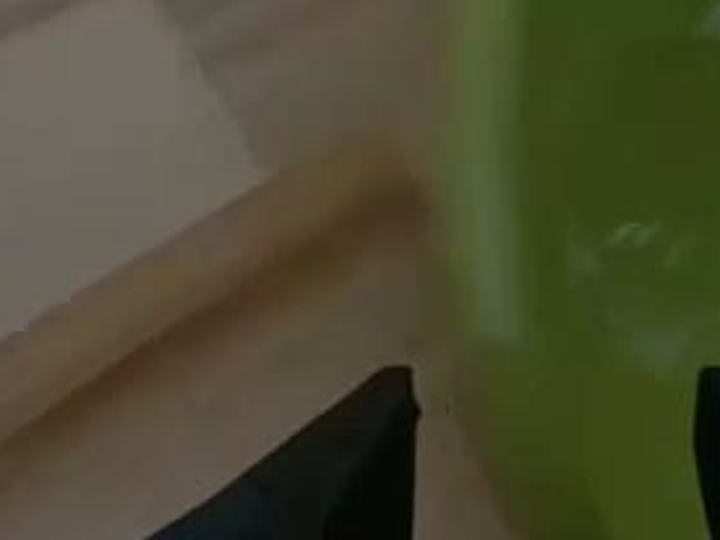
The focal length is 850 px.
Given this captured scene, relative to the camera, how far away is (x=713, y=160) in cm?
16.6

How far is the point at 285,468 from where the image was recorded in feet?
0.254

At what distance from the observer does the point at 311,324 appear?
6.58 inches

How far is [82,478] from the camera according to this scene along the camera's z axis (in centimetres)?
15.6

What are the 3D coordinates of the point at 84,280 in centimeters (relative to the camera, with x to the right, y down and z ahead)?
(-4.7, 0.2, 15.6)

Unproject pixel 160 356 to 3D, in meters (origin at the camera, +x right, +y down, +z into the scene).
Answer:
(-0.035, 0.015, 0.160)

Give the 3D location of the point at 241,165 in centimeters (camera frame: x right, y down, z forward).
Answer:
(-2.1, -2.0, 16.4)

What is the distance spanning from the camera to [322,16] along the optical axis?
0.553ft

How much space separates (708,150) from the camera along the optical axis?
0.166 m

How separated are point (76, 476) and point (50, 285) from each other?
33 mm

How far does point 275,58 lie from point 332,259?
0.040 metres

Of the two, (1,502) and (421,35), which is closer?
(1,502)

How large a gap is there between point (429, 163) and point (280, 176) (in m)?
0.031

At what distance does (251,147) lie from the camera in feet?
0.540

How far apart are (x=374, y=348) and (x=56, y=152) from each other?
6.7 cm

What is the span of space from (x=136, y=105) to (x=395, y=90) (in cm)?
4.9

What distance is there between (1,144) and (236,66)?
4.2 cm

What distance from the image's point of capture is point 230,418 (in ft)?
0.535

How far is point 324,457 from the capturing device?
7.9 cm
